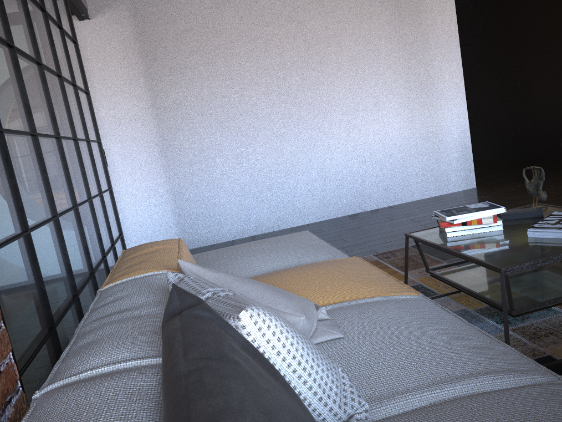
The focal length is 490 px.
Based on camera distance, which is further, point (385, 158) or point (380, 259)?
point (385, 158)

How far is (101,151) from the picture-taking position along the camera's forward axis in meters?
3.85

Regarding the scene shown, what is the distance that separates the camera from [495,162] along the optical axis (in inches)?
295

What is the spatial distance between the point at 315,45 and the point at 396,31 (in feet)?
2.99

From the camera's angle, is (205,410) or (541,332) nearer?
(205,410)

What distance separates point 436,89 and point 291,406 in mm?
5275

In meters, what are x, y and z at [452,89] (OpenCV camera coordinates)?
(1.91, -1.35, 5.47)

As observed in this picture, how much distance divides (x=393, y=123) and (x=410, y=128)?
21 centimetres

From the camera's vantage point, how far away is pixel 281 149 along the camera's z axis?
5.17m

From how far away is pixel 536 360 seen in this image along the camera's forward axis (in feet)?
6.00

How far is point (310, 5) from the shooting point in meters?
5.05

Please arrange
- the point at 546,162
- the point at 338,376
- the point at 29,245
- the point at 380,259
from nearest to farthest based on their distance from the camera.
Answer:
the point at 338,376
the point at 29,245
the point at 380,259
the point at 546,162

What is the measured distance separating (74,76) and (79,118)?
312 millimetres

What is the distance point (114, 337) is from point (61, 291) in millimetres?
1203

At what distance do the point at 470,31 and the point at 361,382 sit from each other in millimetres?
7770

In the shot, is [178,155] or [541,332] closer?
[541,332]

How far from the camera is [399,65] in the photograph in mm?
5315

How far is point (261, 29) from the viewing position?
16.4 ft

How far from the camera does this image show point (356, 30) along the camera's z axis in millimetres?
5176

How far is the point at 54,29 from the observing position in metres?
3.06

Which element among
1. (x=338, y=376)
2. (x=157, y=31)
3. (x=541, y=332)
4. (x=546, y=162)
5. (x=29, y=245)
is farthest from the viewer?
(x=546, y=162)

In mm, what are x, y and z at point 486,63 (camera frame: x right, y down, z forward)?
(3101, -2220, 7412)

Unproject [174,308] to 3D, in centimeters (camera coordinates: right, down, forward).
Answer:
(-19, 17, 87)
